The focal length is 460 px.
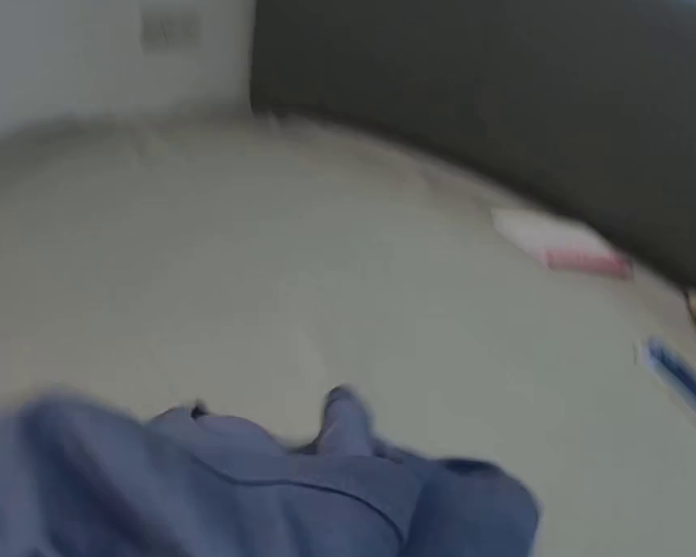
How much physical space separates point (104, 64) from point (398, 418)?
1191mm

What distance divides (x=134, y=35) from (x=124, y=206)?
864 mm

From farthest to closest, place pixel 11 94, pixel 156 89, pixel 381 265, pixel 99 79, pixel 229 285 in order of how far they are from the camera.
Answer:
pixel 156 89 > pixel 99 79 > pixel 11 94 > pixel 381 265 > pixel 229 285

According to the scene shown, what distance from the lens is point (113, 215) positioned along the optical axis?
46.3cm

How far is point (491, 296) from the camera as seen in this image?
17.94 inches

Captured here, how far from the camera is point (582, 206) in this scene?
80.7cm

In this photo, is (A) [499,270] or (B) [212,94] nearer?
(A) [499,270]

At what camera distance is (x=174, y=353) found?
28.7 cm

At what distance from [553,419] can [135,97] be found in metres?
1.243

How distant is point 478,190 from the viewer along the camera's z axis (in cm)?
80.7

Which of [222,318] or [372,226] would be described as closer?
[222,318]

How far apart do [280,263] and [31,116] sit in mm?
961

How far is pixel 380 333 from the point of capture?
35.4cm

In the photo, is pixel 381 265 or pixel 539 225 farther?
pixel 539 225

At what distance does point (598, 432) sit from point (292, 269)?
0.289 metres

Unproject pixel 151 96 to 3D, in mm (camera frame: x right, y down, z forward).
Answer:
(-507, -534, 1172)

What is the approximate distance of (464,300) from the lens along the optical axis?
1.429ft

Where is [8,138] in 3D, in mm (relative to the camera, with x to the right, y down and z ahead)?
(-650, -338, 760)

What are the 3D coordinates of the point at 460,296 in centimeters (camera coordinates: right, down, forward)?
(10.7, 1.3, 44.0)

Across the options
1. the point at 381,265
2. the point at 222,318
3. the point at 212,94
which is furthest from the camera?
the point at 212,94

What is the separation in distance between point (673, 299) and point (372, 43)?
0.806m

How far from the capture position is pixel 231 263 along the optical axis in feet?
1.331

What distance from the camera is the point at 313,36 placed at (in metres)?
1.133
